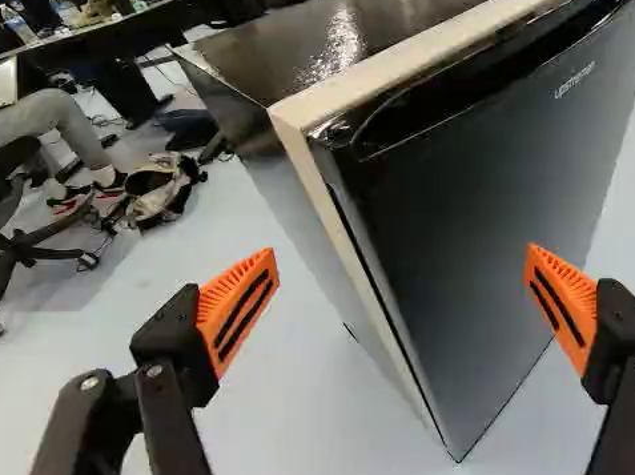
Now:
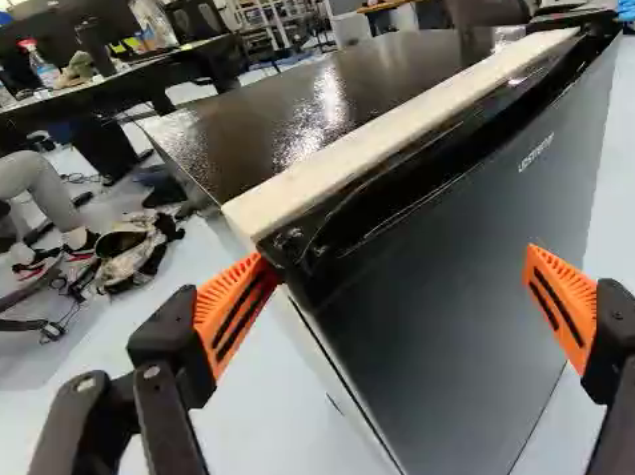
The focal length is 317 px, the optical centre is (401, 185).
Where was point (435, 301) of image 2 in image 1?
[463, 216]
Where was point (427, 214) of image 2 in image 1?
[464, 126]
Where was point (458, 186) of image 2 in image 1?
[495, 102]
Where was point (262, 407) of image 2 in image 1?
[284, 332]
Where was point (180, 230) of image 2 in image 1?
[203, 173]
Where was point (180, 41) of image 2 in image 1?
out of view
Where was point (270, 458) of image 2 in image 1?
[292, 375]
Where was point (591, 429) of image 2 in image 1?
hidden
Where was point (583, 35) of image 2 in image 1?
out of view
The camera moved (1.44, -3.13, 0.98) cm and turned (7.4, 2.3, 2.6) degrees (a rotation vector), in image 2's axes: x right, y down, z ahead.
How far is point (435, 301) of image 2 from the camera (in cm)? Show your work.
Match in image 1: (463, 216)
Lens distortion: small
With the camera's turn undone = (463, 216) rotated by (-7.4, -2.3, -2.6) degrees = (453, 255)
Shift in y = 255 - 301 = -46 px
Pixels from centre = 255 - 185 = 70 px
Depth = (focal length * move down - pixels from centre * move ahead) / shift = (317 * (-3.13) - 70 * 0.98) / (-46) = (-992.21 - 68.6) / (-46) = -1060.81 / (-46) = 23.1 cm
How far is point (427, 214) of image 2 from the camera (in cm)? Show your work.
Match in image 1: (464, 126)
Lens distortion: small
With the camera's turn undone = (464, 126) rotated by (-7.4, -2.3, -2.6) degrees = (448, 165)
Shift in y = 165 - 214 = -49 px
Pixels from centre = 165 - 185 = -20 px
Depth = (focal length * move down - pixels from centre * move ahead) / shift = (317 * (-3.13) - (-20) * 0.98) / (-49) = (-992.21 - (-19.6)) / (-49) = -972.61 / (-49) = 19.8 cm
